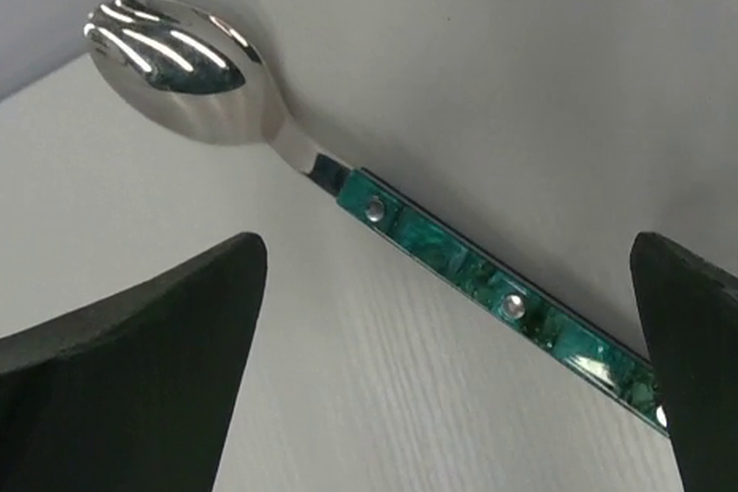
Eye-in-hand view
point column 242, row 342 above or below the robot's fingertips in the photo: below
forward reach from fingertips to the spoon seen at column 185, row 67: 0.056 m
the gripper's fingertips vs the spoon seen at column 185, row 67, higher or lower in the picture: lower
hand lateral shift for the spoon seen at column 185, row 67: 0.076 m left
